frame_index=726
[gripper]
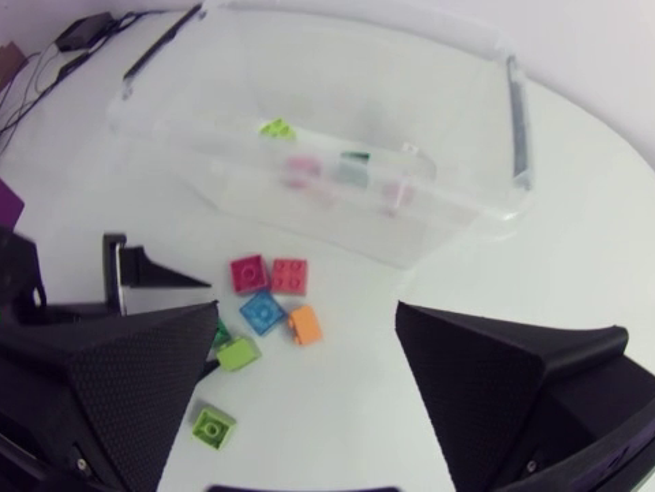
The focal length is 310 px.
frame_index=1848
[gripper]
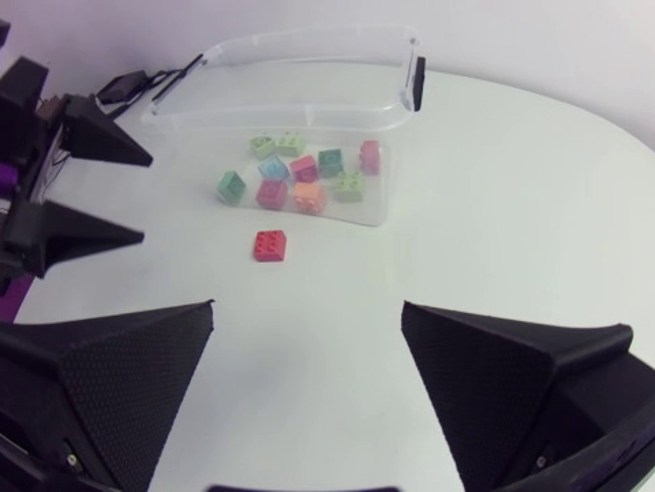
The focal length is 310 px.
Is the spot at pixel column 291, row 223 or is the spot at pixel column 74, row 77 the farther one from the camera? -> spot at pixel column 74, row 77
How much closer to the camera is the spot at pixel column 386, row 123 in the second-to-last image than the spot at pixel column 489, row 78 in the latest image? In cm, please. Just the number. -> 17
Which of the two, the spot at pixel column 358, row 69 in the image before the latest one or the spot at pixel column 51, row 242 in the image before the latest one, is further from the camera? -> spot at pixel column 51, row 242 in the image before the latest one
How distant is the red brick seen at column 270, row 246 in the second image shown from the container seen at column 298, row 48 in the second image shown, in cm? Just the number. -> 24
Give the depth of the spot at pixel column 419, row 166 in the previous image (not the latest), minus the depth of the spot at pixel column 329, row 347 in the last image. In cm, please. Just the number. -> 5
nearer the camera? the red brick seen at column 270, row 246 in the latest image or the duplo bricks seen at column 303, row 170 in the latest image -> duplo bricks
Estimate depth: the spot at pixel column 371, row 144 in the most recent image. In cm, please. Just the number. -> 23
